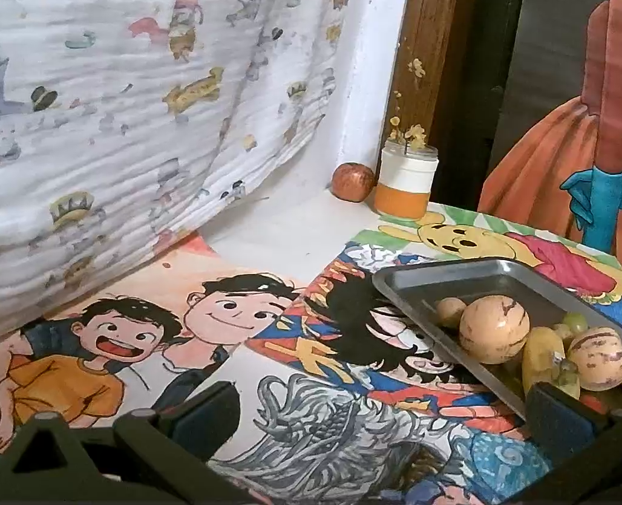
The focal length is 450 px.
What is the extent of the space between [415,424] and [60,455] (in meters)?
0.215

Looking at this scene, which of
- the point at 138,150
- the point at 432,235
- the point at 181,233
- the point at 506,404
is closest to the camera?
the point at 506,404

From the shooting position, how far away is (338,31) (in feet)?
1.761

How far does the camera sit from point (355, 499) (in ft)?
0.620

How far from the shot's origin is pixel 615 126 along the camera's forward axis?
2.349 ft

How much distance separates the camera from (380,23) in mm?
665

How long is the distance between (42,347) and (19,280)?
52 mm

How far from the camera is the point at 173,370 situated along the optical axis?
0.885 ft

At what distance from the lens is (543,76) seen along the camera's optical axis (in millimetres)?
755

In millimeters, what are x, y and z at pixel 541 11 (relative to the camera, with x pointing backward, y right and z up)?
(-714, 436, 492)

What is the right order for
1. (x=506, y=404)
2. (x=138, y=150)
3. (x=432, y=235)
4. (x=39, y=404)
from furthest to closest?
(x=432, y=235) > (x=138, y=150) > (x=506, y=404) > (x=39, y=404)

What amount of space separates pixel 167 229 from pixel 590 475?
361mm

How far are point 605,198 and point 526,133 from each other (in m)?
0.213

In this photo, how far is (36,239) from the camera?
0.772 ft

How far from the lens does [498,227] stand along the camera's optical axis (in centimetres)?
64.1

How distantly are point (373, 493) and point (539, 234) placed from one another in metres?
0.574

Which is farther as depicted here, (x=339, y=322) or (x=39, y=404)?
(x=339, y=322)

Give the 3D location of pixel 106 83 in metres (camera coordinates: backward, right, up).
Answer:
(-0.256, -0.135, 0.109)

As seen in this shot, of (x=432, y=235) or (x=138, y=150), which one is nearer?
(x=138, y=150)

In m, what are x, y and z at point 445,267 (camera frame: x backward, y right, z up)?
(-0.455, 0.140, -0.015)

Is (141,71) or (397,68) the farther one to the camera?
(397,68)

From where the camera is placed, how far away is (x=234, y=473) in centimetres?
19.7

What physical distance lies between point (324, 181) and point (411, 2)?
0.331 m
